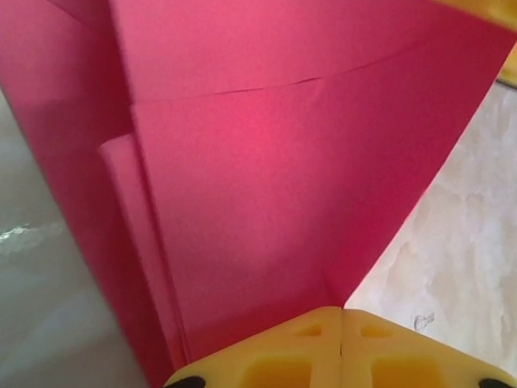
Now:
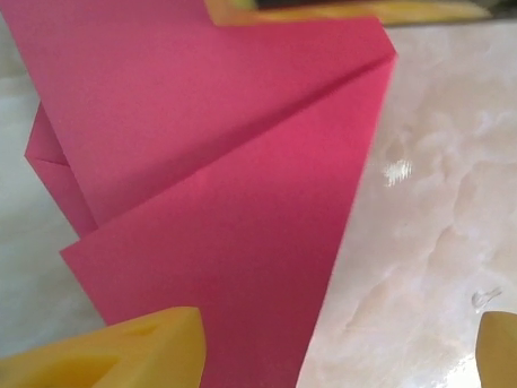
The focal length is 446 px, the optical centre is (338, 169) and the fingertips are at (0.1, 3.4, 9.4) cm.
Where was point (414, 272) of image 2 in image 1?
[378, 283]
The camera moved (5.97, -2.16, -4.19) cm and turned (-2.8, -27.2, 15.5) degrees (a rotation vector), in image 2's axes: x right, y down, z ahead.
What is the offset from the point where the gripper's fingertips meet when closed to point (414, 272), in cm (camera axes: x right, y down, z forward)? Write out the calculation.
Match in image 1: (378, 283)
Lens distortion: small
With the camera's turn undone = (378, 283) rotated by (2.8, 27.2, -15.5) degrees = (650, 230)
Parallax in x = 650 - 414 = 236 px
Pixels from centre = 650 - 338 = 312 px
Depth = (focal length * move right - pixels from centre * move ahead) / parallax = (446 * 5.97 - 312 * (-4.19)) / 236 = (2662.62 - (-1307.28)) / 236 = 3969.9 / 236 = 16.8 cm
Right of the camera = (x - centre x) * depth / focal length = (414 - 338) * 16.8 / 446 = 2.9 cm
Down from the camera = (y - centre y) * depth / focal length = (272 - 169) * 16.8 / 446 = 3.9 cm
Offset = (right, down, depth) - fingertips = (2.9, 3.9, 16.8) - (0.1, 3.4, 9.4) = (2.8, 0.5, 7.4) cm
Between the fingers? no
